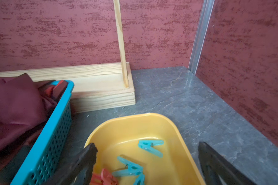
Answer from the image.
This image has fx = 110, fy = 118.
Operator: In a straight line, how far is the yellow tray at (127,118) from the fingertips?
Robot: 0.130 meters
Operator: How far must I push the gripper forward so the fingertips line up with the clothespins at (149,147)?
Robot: 0.085 meters
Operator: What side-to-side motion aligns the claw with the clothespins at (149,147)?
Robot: 0.008 meters to the right
